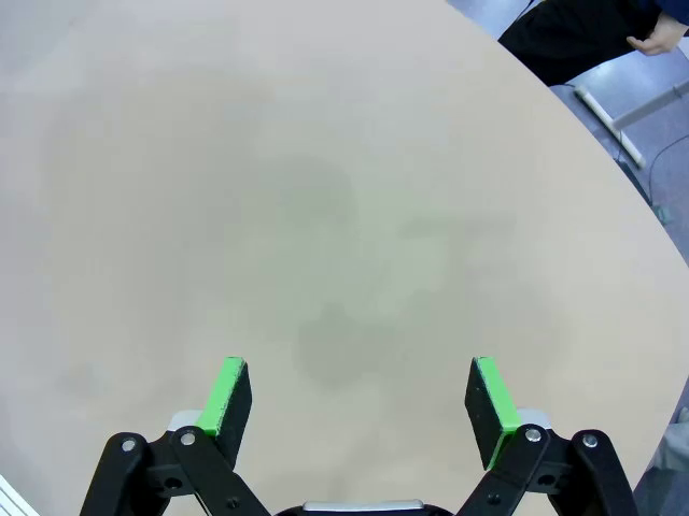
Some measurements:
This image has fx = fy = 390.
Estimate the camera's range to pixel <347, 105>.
Around 0.281 m.
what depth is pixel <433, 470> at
Around 0.261 m.
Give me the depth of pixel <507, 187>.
Around 0.299 m.
